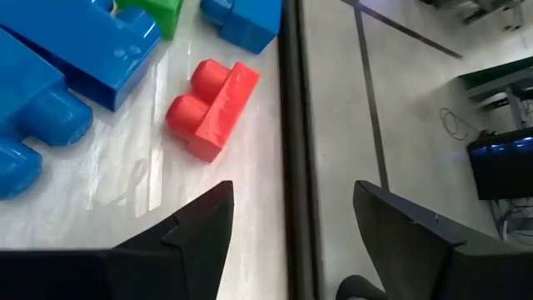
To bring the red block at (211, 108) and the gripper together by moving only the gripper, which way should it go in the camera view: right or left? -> Left.
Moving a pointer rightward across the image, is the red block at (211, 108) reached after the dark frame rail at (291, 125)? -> No.
